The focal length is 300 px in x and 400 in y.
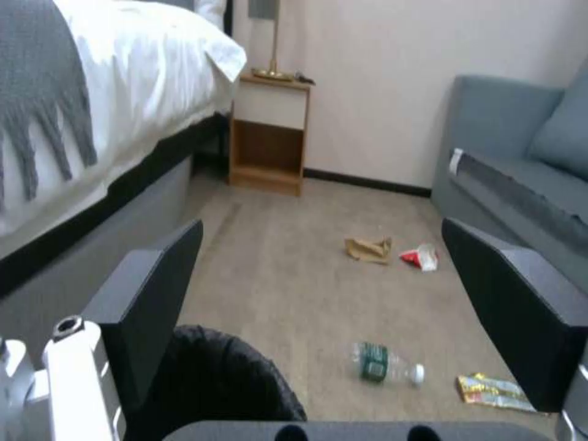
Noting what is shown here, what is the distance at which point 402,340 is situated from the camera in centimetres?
84.1

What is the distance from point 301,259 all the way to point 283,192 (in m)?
0.580

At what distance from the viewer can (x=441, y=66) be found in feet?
5.628

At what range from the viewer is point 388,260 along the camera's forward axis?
1.208m

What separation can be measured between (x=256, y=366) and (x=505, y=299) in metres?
0.282

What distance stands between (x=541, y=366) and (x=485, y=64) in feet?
6.652

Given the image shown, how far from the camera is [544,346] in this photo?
81 millimetres

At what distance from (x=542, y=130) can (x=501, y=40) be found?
0.439 metres

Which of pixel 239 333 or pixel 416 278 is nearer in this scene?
pixel 239 333

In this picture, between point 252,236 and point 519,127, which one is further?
point 519,127

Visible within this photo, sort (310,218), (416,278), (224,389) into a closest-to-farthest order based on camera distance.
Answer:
1. (224,389)
2. (416,278)
3. (310,218)

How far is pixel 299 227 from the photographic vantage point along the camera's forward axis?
134.3 centimetres

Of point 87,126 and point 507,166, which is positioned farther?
point 507,166

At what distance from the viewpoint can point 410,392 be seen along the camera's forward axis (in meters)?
0.705

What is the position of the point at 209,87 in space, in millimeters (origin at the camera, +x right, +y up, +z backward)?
(-347, 412, -1213)

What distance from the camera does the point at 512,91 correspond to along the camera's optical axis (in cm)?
156.5

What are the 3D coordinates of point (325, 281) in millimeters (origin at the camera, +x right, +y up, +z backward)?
(102, -147, -1029)

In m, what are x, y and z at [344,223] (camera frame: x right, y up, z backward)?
(0.233, 0.000, -1.443)

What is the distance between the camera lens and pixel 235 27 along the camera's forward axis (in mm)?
1727

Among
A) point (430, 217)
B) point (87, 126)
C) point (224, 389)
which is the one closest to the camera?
point (224, 389)

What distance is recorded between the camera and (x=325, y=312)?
0.896 m

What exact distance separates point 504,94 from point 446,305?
109.0 centimetres

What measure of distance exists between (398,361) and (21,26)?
0.875 m
